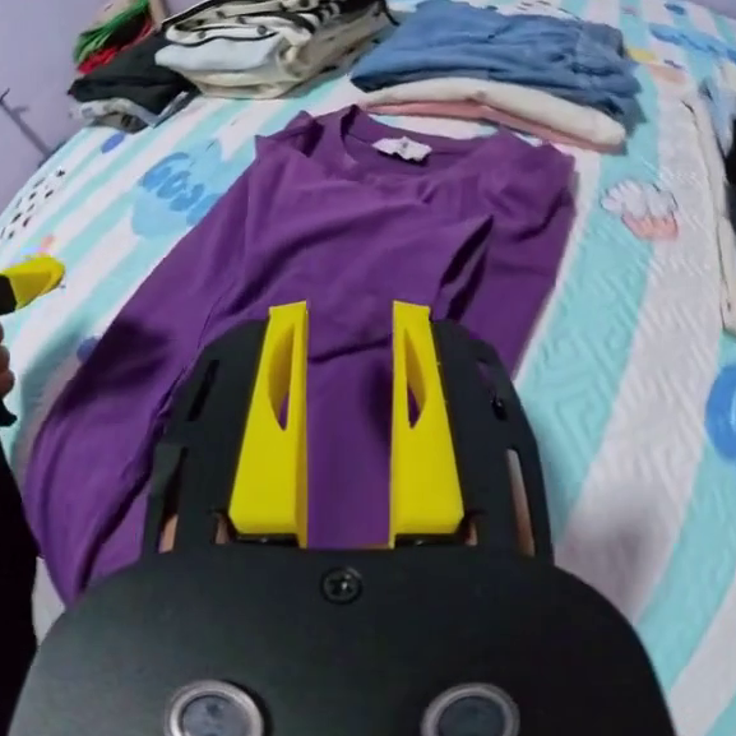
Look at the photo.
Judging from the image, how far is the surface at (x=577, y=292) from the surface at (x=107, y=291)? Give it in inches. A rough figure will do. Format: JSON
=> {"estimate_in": 20}
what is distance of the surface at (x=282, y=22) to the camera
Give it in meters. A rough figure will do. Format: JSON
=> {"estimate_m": 0.36}
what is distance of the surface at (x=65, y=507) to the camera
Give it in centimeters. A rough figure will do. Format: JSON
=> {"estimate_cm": 25}
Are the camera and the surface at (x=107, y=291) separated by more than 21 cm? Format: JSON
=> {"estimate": true}
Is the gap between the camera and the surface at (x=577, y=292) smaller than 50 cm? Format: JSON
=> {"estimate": true}
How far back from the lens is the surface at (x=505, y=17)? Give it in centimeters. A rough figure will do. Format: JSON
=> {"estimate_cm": 37}
